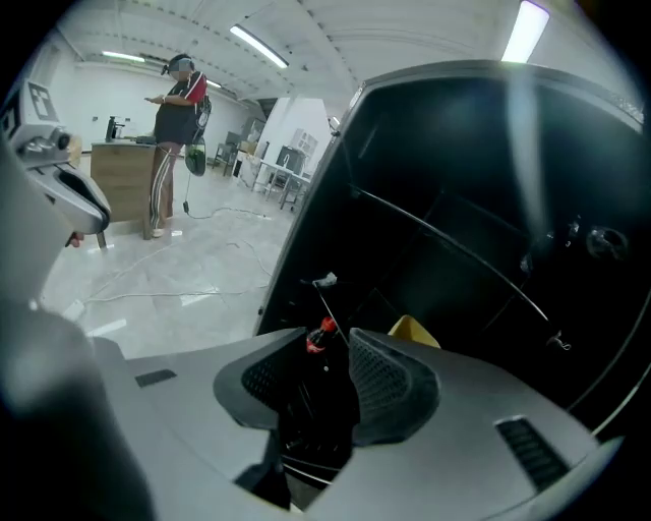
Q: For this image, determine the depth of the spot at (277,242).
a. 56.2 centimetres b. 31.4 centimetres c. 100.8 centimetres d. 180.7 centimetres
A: d
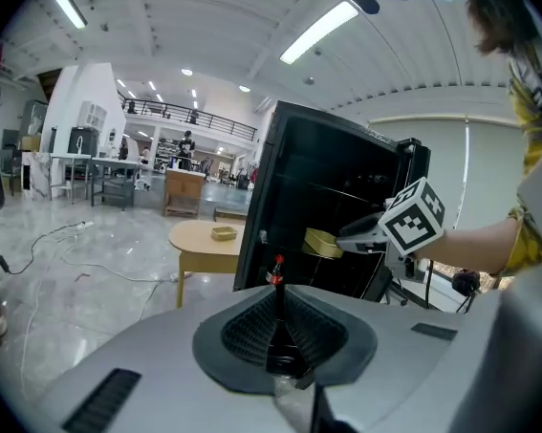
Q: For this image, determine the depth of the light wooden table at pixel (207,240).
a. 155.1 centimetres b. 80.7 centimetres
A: b
